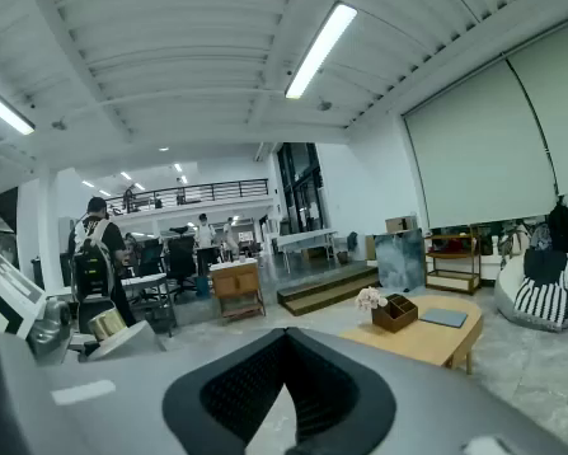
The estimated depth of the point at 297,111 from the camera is 8.7 feet.
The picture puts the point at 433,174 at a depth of 7.1 feet.
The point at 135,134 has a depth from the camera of 7.2 feet.
